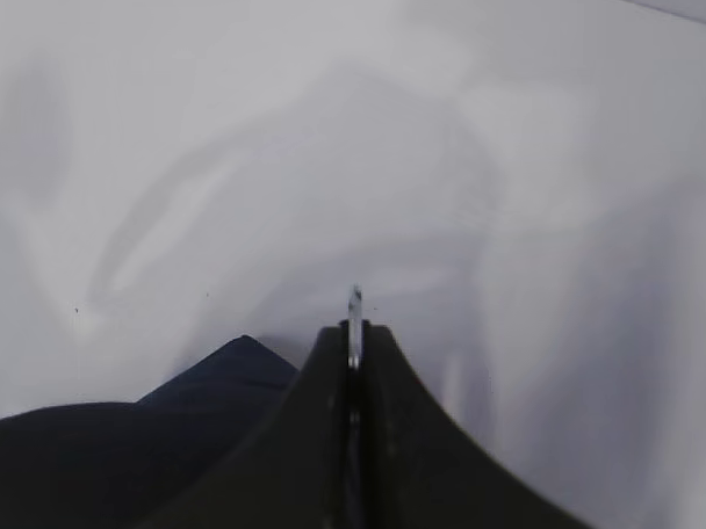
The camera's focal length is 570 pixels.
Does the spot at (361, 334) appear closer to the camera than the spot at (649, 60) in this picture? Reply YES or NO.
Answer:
YES
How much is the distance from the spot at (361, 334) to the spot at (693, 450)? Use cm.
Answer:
23.6
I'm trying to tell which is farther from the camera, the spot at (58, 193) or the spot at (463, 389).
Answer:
spot at (58, 193)
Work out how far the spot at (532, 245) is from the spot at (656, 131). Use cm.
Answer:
8.8
